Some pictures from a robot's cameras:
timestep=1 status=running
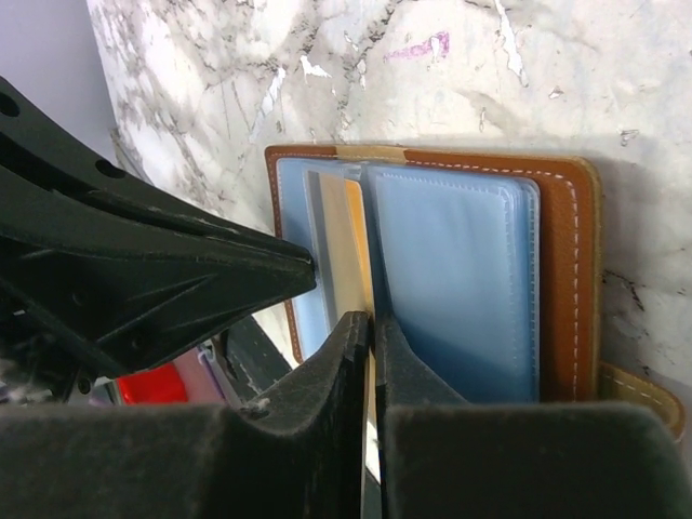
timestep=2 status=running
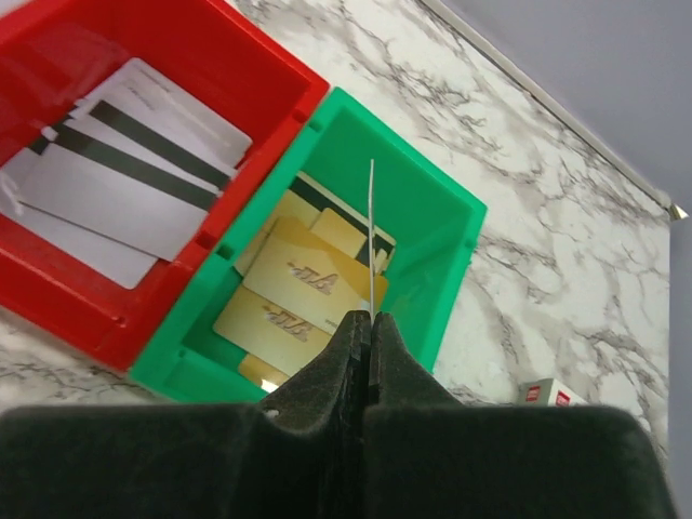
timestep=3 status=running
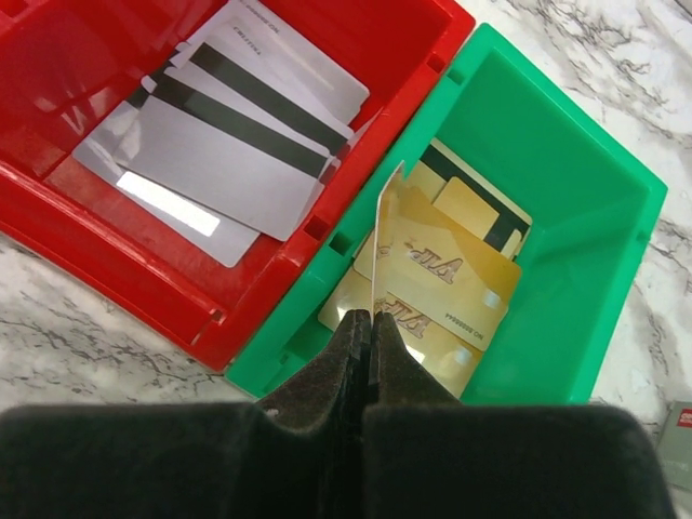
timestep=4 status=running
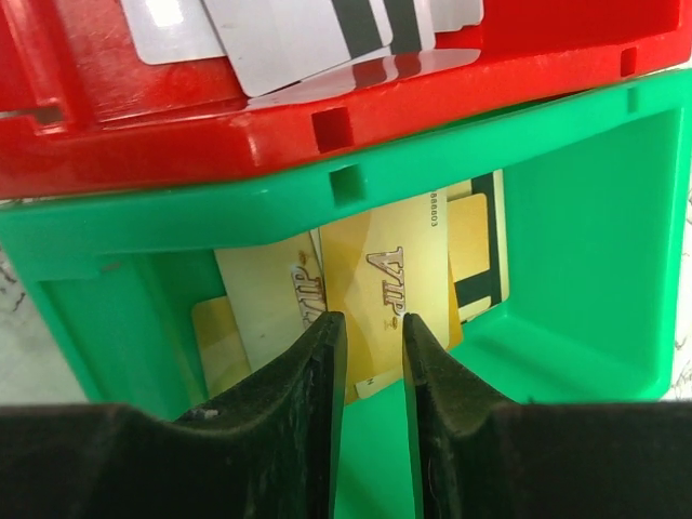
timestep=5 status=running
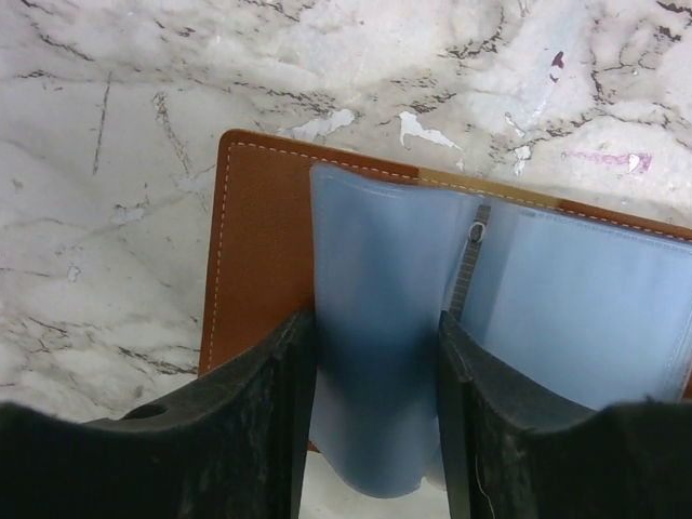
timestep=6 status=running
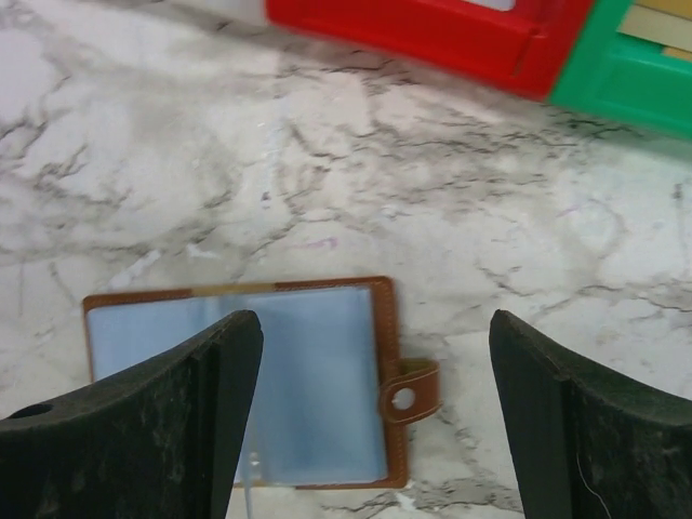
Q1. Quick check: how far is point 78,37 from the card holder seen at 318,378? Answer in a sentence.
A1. Taking depth into account, point 78,37 and the card holder seen at 318,378 are 20.7 centimeters apart.

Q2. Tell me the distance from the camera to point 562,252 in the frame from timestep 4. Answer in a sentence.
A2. Looking through the camera, point 562,252 in the frame from timestep 4 is about 18.3 centimeters away.

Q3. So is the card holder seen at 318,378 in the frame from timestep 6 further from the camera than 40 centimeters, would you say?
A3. No

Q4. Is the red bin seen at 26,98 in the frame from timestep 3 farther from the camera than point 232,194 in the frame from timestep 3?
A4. No

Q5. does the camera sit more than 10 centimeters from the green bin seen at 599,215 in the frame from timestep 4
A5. Yes

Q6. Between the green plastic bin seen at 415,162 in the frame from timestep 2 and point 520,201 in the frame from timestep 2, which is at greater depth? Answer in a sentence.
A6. Measured from the camera, the farther of the green plastic bin seen at 415,162 in the frame from timestep 2 and point 520,201 in the frame from timestep 2 is point 520,201 in the frame from timestep 2.

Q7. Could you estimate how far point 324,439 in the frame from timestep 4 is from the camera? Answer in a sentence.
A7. The distance between the lens and point 324,439 in the frame from timestep 4 is 10.2 centimeters.

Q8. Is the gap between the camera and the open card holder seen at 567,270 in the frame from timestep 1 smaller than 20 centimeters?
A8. Yes

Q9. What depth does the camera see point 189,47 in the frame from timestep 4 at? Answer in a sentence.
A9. The range from the camera to point 189,47 in the frame from timestep 4 is 13.5 centimeters.

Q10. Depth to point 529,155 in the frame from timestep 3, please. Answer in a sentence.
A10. The picture puts point 529,155 in the frame from timestep 3 at a depth of 23.2 centimeters.

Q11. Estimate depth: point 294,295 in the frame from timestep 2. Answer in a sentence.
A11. From the lens, point 294,295 in the frame from timestep 2 is about 29.0 centimeters away.

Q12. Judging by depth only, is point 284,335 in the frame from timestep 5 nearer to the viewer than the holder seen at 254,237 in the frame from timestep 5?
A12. Yes

